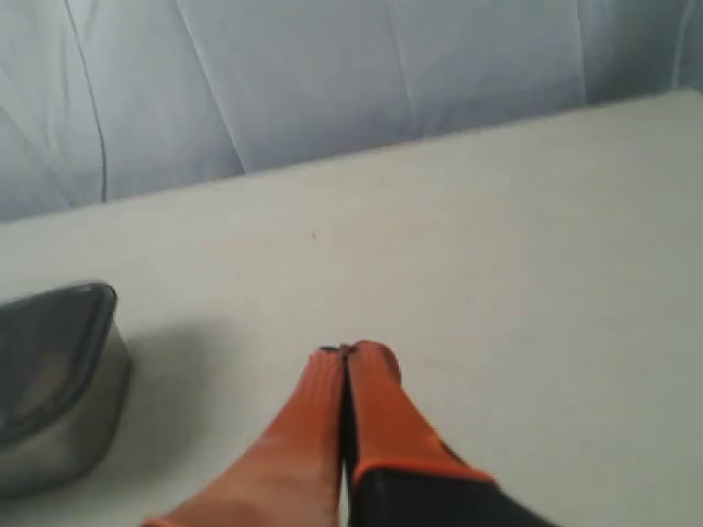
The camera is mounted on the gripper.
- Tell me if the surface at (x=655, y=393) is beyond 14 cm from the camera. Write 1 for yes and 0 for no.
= 1
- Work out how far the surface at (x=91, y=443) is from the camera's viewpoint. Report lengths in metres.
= 0.333
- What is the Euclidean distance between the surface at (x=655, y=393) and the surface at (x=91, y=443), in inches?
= 13.0
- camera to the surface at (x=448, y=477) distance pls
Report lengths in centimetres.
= 7.0
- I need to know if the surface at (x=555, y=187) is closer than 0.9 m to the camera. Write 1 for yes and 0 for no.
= 1
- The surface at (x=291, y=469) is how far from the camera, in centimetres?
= 7.1
